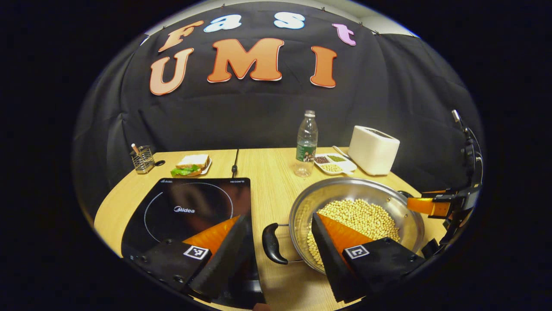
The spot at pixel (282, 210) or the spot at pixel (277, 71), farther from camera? spot at pixel (277, 71)
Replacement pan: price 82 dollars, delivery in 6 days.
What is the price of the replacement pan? 82 dollars
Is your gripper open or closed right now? It is open.
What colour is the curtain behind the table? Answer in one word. Black
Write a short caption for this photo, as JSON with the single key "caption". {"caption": "A tabletop with a cooktop, a sandwich and a metal pan of pale yellow beans, beneath colourful letters on the wall"}
